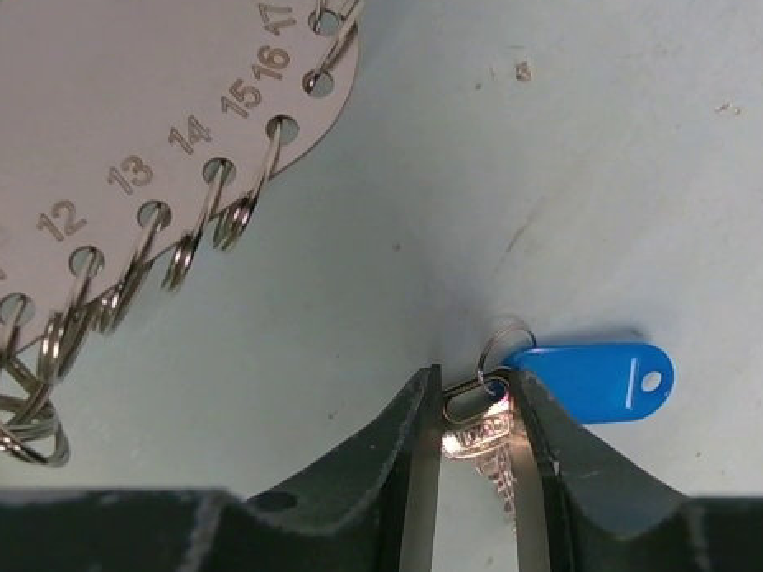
Am I to the right of the blue-tagged key located at (605, 383), meaning I should slide left? (yes/no) No.
The blue-tagged key located at (605, 383) — how far ahead of the fingertips along the approach axis? Reply in plain English. Something like 1.0 cm.
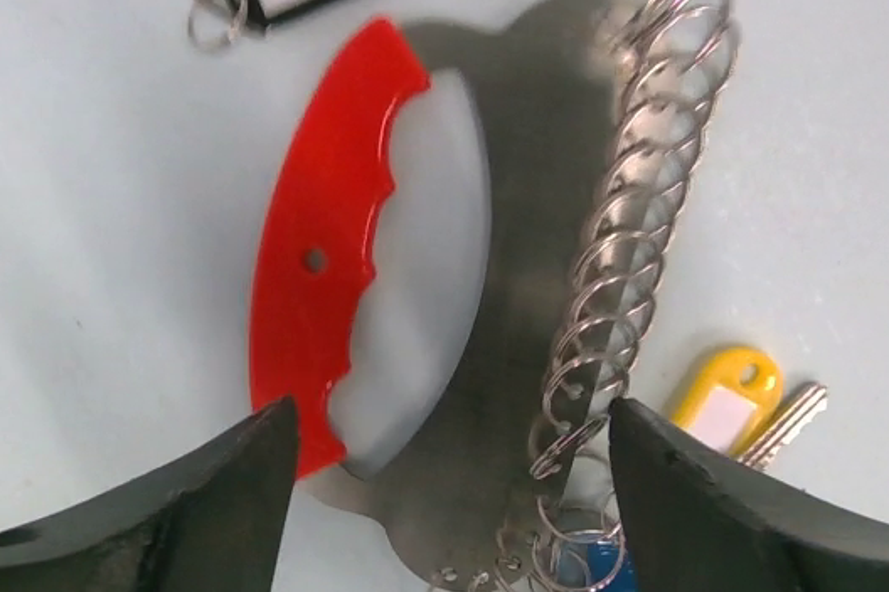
Am I to the right of the key located at (810, 401), meaning I should slide left? (yes/no) No.
The key located at (810, 401) — how far ahead of the fingertips along the approach axis? Reply in plain English. Something like 1.0 cm.
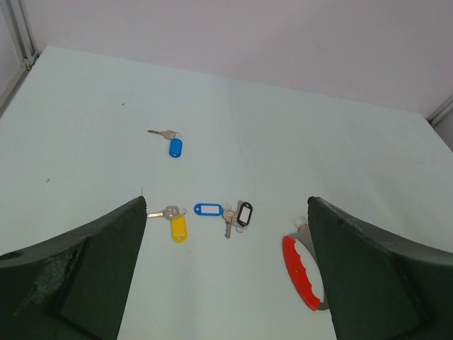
Am I to the right of the blue-tagged key located at (203, 209), meaning I should slide left? (yes/no) Yes.
The yellow tag located at (178, 223) — how far ahead of the fingertips along the approach axis? Reply in plain English. Something like 12.9 cm.
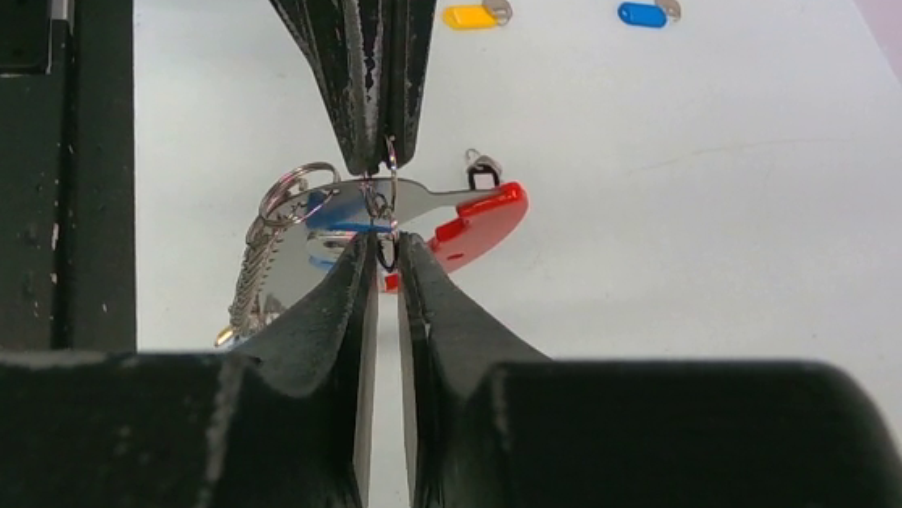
Am I to the right of the yellow-tagged key located at (461, 16), meaning I should slide left? (yes/no) No.
The yellow-tagged key located at (461, 16) — how far ahead of the fingertips along the approach axis? Reply in plain English. Something like 33.0 cm.
